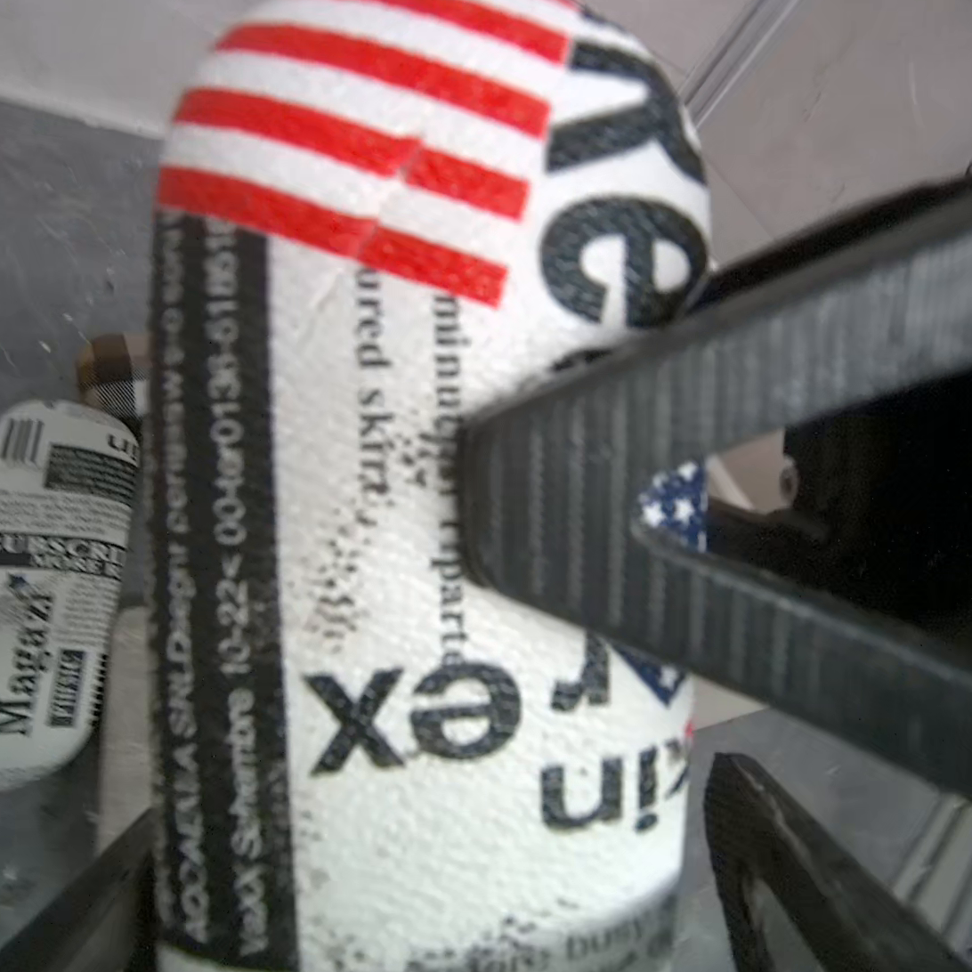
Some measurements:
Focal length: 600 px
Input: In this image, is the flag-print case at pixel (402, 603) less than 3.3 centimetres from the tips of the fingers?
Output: No
